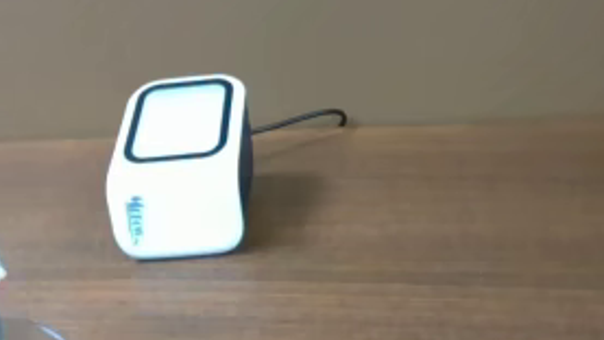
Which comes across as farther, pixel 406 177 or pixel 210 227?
pixel 406 177

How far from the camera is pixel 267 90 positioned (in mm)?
643

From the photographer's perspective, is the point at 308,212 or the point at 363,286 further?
the point at 308,212

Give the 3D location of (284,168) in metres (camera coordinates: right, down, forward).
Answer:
(-0.013, -0.001, 0.582)

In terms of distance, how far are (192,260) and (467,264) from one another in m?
0.18

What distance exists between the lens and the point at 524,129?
0.59m

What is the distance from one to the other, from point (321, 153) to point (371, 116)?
0.224ft

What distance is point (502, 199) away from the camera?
0.49 m

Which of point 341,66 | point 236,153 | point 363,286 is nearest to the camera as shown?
point 363,286

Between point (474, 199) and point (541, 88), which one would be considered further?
point (541, 88)

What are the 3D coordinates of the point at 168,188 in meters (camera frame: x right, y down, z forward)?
(-0.085, 0.012, 0.461)

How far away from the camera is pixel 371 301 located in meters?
0.41

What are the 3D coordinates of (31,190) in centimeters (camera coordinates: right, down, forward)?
(-23.0, 1.7, 61.4)

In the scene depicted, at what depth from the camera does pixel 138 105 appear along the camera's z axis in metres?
0.52

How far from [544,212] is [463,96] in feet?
0.54

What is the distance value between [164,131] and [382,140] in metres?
0.20

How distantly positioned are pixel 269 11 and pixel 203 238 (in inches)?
8.92

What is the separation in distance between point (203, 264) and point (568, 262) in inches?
9.11

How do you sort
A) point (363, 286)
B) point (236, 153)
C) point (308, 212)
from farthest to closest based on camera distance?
point (308, 212) > point (236, 153) > point (363, 286)

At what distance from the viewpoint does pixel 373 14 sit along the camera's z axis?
0.59 m

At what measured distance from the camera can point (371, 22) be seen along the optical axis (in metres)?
0.59

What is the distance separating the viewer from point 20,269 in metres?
0.50

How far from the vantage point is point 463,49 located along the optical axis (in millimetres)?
585
